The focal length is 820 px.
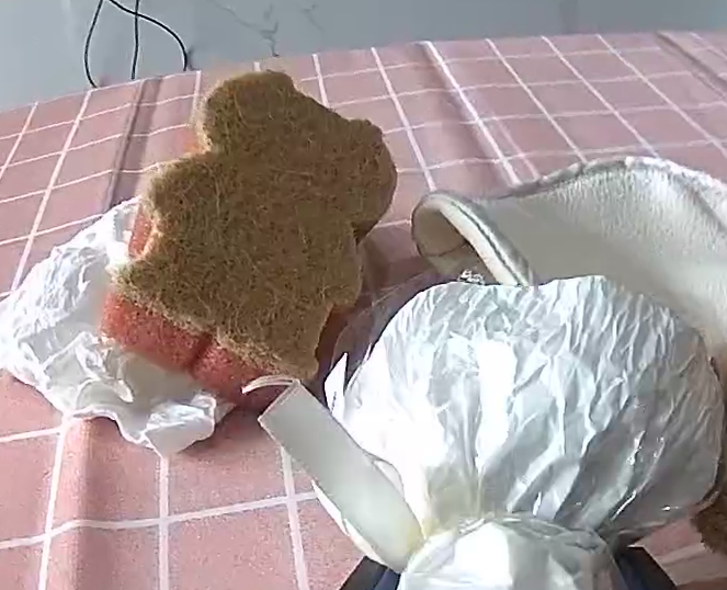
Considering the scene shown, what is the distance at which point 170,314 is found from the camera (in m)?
0.22

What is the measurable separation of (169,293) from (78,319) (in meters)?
0.05

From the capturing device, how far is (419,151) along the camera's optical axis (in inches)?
15.31

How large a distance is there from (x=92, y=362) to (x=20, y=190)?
0.677 ft

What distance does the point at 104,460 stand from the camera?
0.792 feet

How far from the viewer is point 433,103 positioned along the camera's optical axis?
1.425 ft

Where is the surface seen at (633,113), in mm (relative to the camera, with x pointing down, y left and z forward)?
(-99, -140, 413)

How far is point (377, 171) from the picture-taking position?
0.28 meters

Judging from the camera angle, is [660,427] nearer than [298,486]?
Yes

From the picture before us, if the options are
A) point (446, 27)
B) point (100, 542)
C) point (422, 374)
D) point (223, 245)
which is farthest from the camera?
point (446, 27)

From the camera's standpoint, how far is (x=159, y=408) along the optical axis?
244 millimetres

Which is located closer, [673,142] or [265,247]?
[265,247]

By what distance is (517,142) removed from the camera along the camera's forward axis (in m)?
0.39

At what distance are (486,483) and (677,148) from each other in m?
0.31

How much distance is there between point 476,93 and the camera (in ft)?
1.45

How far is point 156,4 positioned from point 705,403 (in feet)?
4.60

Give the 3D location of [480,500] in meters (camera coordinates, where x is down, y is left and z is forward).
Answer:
(0.031, -0.017, 0.120)

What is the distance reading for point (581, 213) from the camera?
1.041ft

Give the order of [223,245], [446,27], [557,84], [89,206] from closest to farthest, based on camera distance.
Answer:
[223,245] → [89,206] → [557,84] → [446,27]

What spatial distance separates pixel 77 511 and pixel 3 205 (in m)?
0.22

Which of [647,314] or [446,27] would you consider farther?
[446,27]

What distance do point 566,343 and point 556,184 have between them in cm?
21.7

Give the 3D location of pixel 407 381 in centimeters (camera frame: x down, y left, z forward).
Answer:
(1.4, -0.7, 13.5)
